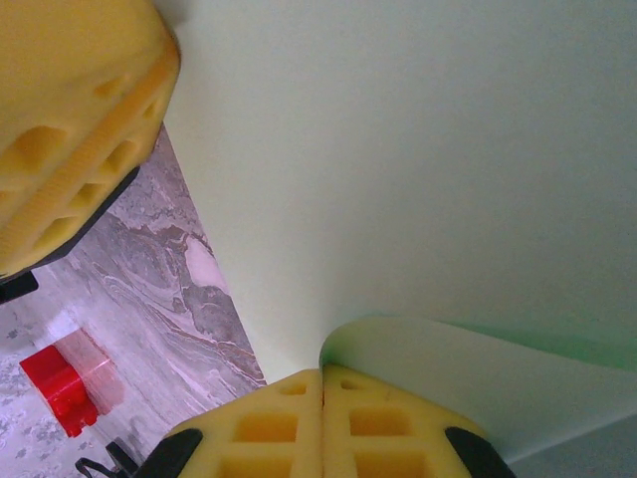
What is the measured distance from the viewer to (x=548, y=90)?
0.042 m

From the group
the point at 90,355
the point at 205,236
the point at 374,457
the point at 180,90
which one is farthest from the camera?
the point at 90,355

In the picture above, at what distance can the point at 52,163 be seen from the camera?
6.6cm

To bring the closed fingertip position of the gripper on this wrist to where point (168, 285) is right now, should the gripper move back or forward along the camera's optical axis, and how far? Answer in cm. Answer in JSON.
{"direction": "forward", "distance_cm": 4.0}

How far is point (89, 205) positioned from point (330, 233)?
0.201 ft

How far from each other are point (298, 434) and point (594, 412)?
44 millimetres

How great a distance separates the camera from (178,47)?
3.02 inches

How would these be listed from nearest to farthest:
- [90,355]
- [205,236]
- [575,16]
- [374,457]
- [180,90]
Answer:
[575,16]
[374,457]
[180,90]
[205,236]
[90,355]

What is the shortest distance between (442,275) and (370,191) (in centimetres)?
1.7

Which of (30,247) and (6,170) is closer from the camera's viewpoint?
(6,170)

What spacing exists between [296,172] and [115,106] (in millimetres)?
35

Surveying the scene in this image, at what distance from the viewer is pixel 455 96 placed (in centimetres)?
4.8

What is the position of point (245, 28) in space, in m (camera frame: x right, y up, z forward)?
(-0.012, 0.035, 0.064)

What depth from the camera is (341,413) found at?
0.225 ft

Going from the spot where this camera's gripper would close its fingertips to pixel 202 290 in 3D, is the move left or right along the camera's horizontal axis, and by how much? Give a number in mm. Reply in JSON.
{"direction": "left", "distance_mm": 37}

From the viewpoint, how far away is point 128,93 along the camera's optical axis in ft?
0.231

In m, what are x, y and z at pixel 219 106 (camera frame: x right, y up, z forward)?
(-0.020, 0.026, 0.077)

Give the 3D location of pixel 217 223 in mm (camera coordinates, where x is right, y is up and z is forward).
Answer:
(-25, 4, 96)

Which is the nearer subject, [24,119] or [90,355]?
[24,119]

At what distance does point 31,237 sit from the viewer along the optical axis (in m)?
0.081

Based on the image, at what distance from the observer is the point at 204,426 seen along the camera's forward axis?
65 millimetres

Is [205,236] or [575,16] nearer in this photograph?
[575,16]

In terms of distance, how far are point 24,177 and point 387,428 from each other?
0.248 feet

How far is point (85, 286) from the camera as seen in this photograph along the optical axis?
21.0cm

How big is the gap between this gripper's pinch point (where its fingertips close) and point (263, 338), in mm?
23

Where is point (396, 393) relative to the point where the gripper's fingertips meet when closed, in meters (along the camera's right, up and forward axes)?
(0.014, 0.005, -0.018)
